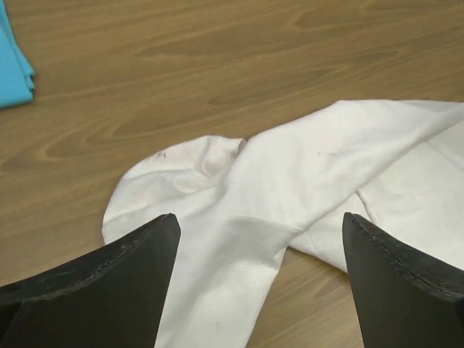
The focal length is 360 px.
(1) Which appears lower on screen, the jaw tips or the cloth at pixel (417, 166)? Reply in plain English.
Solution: The jaw tips are lower in the camera image.
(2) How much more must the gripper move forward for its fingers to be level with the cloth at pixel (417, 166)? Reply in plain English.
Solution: 16.6 cm or so.
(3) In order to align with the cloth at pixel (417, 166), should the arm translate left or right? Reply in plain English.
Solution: For the cloth at pixel (417, 166), it's right.
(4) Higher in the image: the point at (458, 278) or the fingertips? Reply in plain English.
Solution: In the image, the fingertips appear higher than the point at (458, 278).
